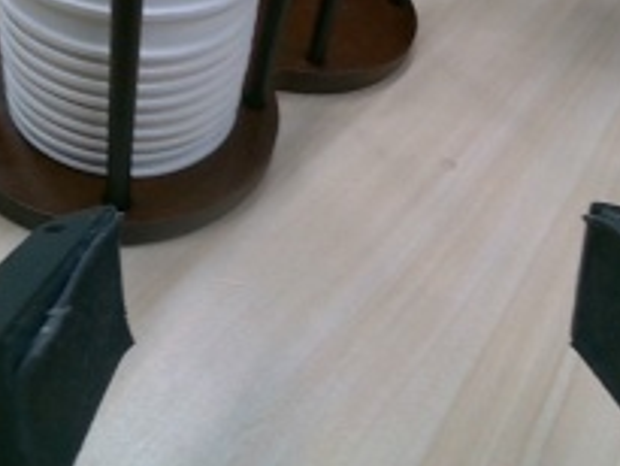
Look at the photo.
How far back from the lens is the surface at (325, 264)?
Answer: 204 millimetres
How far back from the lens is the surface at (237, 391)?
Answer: 173 millimetres
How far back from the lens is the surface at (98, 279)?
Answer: 88 millimetres
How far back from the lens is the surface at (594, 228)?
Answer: 95 millimetres
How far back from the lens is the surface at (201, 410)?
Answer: 168 millimetres
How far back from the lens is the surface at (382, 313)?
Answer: 198 millimetres
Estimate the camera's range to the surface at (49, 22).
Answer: 152 millimetres
